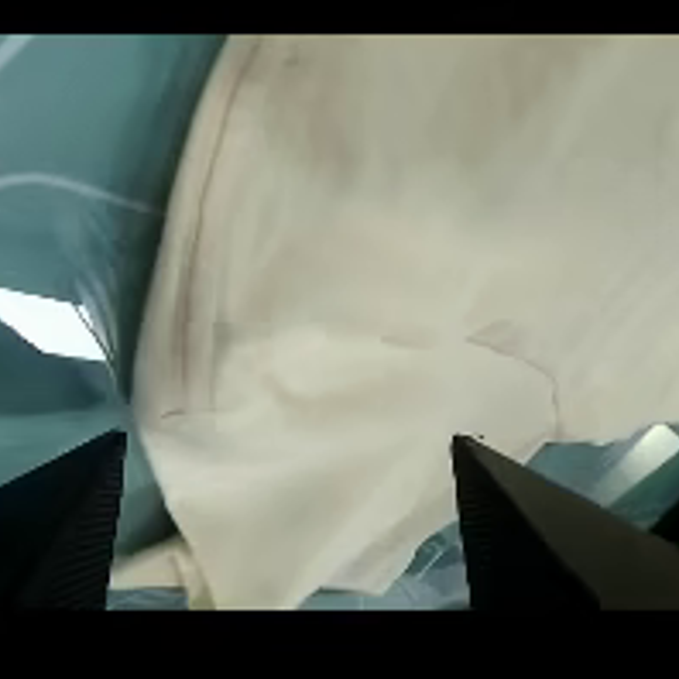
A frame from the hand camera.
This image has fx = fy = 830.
Looking through the camera, the surface at (128, 502) is about 8 inches away.
The camera is separated from the surface at (118, 296) by 6 inches.
Measured from the camera, the surface at (210, 358) is 8 inches away.
Of the surface at (111, 279) and the surface at (173, 533), the more remote from the camera is the surface at (173, 533).
By my estimate, the surface at (1, 125) is 5 inches from the camera.
The z-distance from the camera to the surface at (540, 396) is 14 inches.
